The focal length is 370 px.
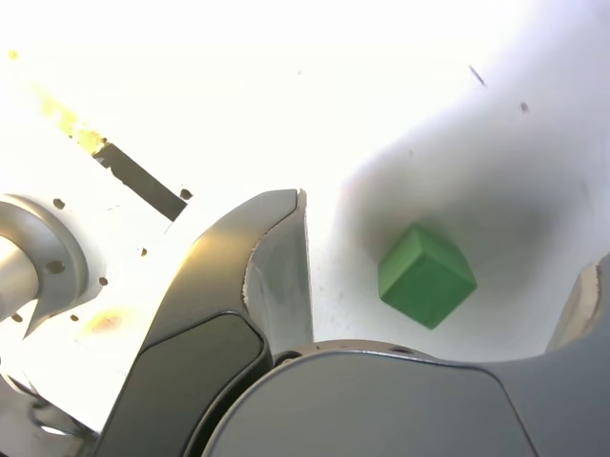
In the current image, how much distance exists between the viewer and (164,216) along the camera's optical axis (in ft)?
0.87

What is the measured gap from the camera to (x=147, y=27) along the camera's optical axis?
0.696ft

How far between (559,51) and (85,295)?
14.46 inches

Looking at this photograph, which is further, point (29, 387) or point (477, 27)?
point (29, 387)

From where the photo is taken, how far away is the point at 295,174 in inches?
9.31

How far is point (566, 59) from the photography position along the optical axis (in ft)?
0.61

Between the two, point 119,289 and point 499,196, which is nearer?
point 499,196

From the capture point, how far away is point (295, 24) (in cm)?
20.0

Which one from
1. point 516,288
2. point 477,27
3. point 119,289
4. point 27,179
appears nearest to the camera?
point 477,27

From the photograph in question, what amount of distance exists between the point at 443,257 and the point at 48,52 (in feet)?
0.88

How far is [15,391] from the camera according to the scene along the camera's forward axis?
0.38 meters

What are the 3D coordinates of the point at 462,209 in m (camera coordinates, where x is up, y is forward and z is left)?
(0.012, 0.229, -0.099)

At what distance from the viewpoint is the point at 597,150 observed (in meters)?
0.20

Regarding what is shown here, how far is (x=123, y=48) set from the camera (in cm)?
21.9

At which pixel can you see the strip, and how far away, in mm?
[142,182], 256 mm

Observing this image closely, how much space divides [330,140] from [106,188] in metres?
0.16

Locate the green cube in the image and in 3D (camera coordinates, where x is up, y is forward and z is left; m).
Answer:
(426,276), at (-0.026, 0.207, -0.069)

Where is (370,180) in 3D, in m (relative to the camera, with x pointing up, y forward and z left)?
(0.030, 0.231, -0.042)

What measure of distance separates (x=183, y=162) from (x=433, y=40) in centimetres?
16.5
